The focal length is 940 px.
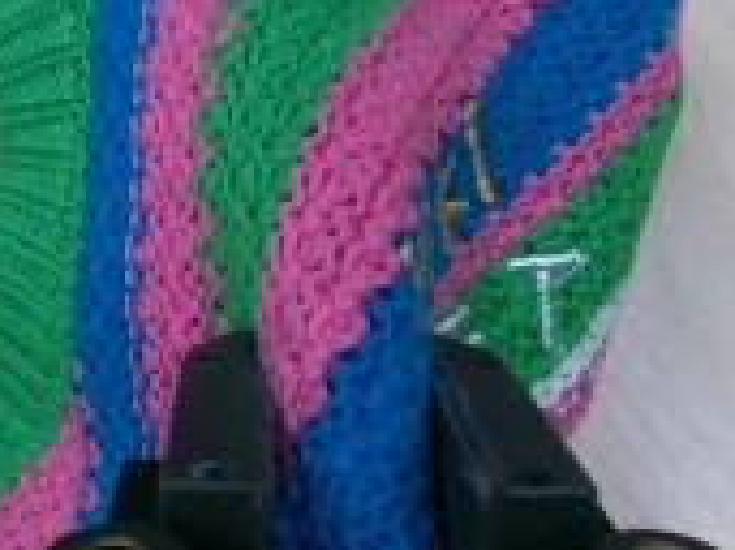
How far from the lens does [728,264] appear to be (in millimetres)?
169

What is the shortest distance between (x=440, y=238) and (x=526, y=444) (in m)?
0.036

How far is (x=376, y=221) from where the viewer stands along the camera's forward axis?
0.094 m

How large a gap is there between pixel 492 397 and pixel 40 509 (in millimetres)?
68

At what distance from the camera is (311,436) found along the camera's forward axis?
0.086 m

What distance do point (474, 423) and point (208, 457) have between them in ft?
0.079

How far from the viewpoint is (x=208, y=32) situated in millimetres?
113

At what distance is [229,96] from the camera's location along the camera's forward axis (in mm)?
107

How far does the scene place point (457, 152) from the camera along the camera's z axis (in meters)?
0.112

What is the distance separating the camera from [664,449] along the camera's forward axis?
15.7 cm

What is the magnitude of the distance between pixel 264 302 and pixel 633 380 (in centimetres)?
8.7

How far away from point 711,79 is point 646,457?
7.2 cm

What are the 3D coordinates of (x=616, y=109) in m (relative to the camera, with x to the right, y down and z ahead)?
(0.030, -0.020, 0.121)

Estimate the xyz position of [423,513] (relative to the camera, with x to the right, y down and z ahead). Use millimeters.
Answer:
(5, 21, 84)

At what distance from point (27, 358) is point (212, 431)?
0.063m

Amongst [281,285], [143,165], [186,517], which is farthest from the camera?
[143,165]

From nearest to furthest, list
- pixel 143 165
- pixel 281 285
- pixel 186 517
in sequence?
pixel 186 517
pixel 281 285
pixel 143 165

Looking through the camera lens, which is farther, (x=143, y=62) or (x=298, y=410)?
(x=143, y=62)

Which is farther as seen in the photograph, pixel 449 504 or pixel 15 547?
pixel 15 547

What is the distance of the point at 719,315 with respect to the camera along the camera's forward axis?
6.52 inches

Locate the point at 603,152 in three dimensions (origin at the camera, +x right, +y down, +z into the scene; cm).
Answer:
(2.9, -1.5, 12.2)

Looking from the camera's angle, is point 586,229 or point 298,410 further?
point 586,229

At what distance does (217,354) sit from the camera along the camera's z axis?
0.092 meters
